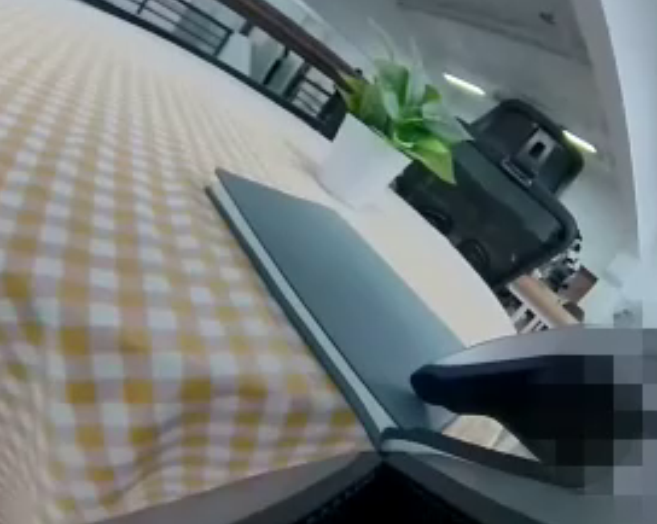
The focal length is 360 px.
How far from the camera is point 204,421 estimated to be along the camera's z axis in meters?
0.13

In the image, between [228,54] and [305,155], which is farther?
[228,54]

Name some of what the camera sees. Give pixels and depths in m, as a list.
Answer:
- notebook (336, 288): 0.224 m

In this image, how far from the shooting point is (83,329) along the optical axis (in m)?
0.11

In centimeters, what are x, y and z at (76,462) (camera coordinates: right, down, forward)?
(-9.2, 7.0, 11.0)

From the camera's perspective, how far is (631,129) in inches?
85.13

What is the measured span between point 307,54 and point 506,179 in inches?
29.82

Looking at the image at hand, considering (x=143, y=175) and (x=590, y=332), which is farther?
(x=143, y=175)

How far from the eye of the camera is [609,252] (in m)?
4.47

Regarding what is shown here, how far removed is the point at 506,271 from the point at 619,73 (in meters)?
1.89

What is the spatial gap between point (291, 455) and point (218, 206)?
158 millimetres

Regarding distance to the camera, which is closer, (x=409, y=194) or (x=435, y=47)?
(x=409, y=194)

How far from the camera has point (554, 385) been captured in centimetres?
12.2

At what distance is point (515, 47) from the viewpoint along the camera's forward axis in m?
4.19

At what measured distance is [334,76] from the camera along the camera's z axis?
3.982ft

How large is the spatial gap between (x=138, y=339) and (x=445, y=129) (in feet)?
1.43

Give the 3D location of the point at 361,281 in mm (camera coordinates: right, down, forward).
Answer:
(23, 14, 255)

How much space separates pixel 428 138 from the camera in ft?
1.43
